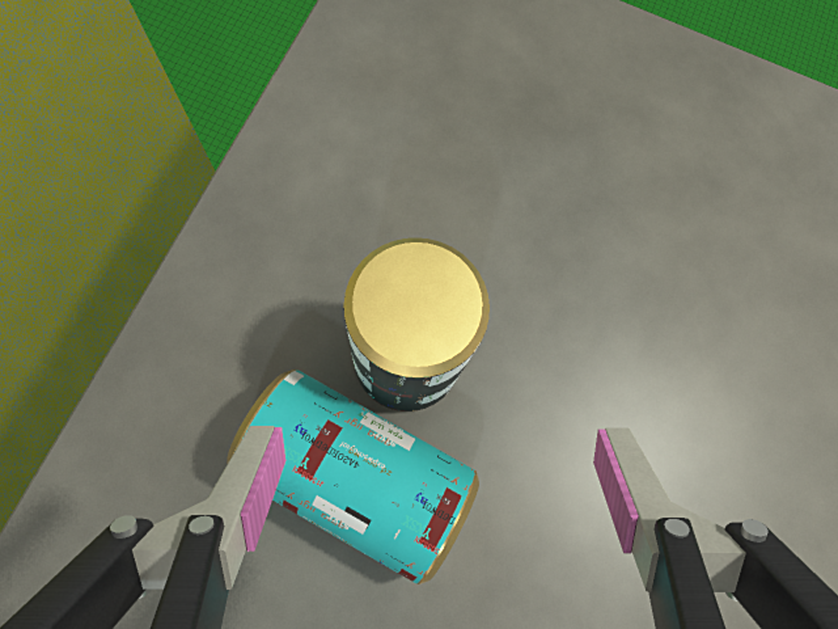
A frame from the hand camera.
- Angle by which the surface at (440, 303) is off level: 0°
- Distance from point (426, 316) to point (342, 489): 100 millimeters
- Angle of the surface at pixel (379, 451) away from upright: 63°
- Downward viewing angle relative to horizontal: 74°
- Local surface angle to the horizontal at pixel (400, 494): 2°
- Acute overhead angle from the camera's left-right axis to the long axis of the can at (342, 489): 29°
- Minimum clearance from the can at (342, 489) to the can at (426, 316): 9 millimeters
